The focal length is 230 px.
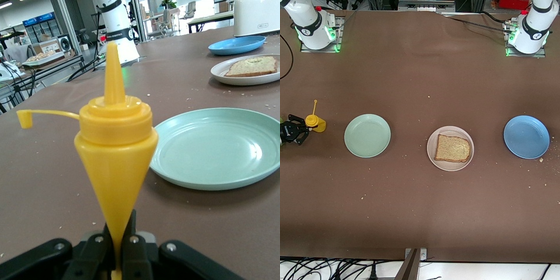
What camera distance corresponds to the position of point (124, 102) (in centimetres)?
11.5

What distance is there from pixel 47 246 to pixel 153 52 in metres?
1.223

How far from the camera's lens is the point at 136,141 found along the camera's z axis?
4.46 inches

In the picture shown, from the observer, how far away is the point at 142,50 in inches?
52.51

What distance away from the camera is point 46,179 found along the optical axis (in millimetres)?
368

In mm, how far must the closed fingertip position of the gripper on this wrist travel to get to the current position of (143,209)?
107

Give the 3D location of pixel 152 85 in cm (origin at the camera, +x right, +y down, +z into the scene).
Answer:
(4.0, -16.5, 68.5)

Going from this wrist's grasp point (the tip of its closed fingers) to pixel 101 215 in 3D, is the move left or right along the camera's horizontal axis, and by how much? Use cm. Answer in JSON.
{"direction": "left", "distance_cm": 3.5}

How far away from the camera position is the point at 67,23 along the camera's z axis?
1910 millimetres

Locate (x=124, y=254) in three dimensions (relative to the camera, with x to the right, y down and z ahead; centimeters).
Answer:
(-0.7, 5.4, 10.5)

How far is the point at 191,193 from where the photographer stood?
27.2 centimetres

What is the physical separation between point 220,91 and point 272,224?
14.78 inches

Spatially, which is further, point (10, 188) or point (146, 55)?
point (146, 55)

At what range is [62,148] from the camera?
1.479ft

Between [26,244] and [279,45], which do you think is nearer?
[26,244]

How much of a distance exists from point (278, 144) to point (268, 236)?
0.138 metres

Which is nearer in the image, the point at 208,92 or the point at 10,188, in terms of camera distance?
the point at 10,188

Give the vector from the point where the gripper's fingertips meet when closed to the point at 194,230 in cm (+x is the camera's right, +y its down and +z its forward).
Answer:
(6.7, 3.1, 6.5)

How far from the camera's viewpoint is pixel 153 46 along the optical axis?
1398 mm

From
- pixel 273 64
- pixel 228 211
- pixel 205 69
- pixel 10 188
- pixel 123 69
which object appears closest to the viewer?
pixel 228 211

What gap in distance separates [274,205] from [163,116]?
28.9cm

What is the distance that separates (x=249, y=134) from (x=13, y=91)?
58.95 inches

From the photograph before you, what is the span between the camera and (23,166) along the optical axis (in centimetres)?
42.0

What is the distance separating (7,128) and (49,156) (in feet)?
0.946

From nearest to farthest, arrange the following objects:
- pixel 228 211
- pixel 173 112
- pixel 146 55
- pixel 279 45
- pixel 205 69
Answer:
1. pixel 228 211
2. pixel 173 112
3. pixel 205 69
4. pixel 279 45
5. pixel 146 55

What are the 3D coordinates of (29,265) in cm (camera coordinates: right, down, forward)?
(-4.8, 5.4, 9.6)

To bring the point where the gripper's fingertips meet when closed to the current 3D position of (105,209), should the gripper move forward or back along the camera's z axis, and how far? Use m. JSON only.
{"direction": "back", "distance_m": 0.039}
